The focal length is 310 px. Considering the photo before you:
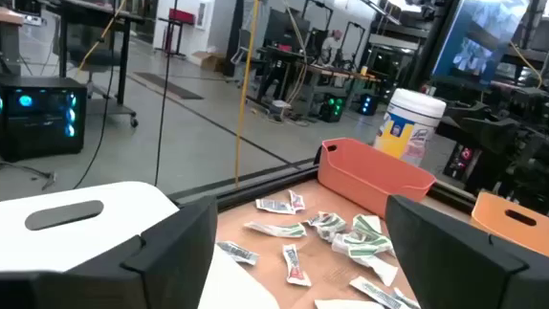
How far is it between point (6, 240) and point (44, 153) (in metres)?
2.04

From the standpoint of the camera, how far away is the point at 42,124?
179.8 cm

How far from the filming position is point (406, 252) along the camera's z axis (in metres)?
0.09

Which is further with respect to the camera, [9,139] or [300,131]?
[300,131]

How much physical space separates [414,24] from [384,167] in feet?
15.26

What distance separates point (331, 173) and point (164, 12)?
15.413 feet

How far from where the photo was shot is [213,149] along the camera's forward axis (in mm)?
2641

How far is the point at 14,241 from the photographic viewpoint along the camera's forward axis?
8.43 inches

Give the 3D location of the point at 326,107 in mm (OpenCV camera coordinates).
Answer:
(781, -704, 4654)

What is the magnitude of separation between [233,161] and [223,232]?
7.167 feet

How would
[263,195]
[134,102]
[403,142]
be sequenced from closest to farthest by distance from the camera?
[263,195], [403,142], [134,102]

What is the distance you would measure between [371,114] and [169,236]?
5.37m

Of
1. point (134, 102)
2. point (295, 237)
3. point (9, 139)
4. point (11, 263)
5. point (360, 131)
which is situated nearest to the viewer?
point (11, 263)

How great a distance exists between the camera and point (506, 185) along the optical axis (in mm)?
867

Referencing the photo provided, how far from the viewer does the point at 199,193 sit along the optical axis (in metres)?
1.95

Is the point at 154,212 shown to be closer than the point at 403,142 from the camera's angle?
Yes

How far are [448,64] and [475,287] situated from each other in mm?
1192

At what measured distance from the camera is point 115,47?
2559 millimetres

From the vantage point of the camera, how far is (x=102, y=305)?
0.05 meters

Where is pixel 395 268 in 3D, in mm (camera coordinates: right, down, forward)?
(152, 143, 390)

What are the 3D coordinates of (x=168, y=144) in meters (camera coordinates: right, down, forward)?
(-0.858, -0.078, 2.505)

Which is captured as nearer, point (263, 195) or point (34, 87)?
point (263, 195)

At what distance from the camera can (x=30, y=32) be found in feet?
9.90
